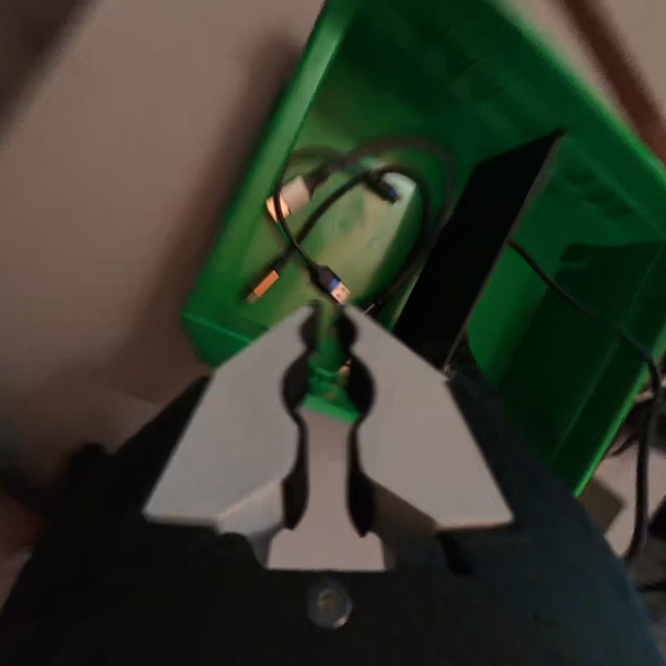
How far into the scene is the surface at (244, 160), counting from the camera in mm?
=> about 247 millimetres
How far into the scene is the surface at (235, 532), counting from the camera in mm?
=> about 64 millimetres
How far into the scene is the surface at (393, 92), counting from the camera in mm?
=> about 262 millimetres
